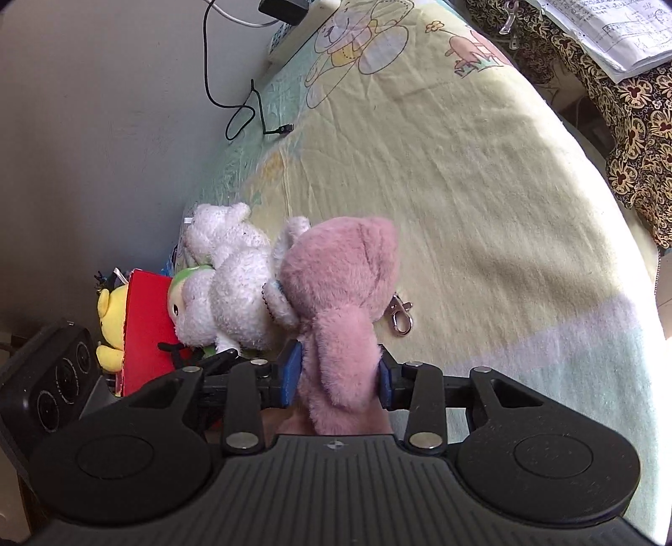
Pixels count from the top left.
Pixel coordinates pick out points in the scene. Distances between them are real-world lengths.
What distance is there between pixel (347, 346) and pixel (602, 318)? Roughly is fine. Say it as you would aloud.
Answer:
Eleven centimetres
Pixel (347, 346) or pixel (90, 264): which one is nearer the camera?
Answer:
Pixel (347, 346)
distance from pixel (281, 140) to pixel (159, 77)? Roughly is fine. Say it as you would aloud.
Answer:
Thirty-nine centimetres
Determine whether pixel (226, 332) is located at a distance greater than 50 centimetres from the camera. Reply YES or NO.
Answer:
NO
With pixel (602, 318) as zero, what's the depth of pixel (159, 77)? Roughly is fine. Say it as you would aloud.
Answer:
Thirty-eight centimetres
